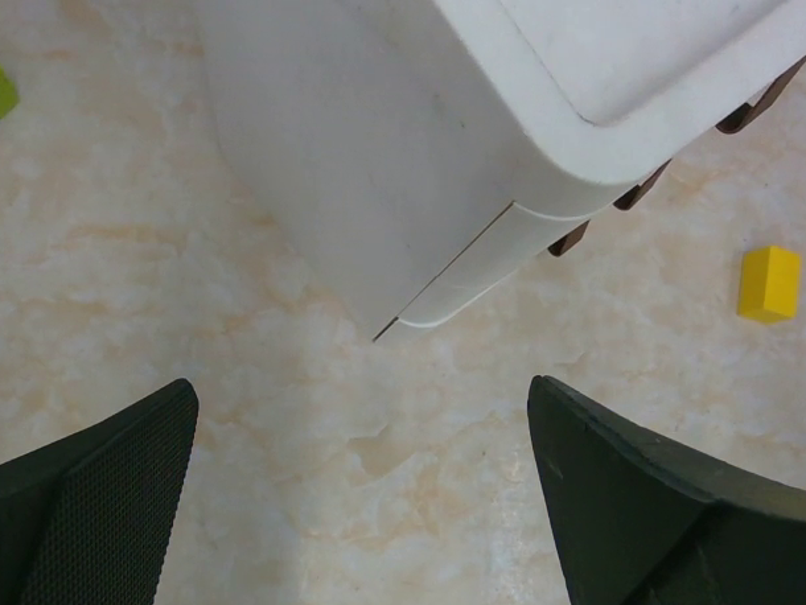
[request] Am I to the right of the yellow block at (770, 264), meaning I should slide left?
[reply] Nope
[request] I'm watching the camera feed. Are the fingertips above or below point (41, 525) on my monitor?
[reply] Above
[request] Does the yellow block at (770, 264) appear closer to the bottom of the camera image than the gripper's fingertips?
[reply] Nope
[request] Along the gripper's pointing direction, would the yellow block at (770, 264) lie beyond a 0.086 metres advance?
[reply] Yep
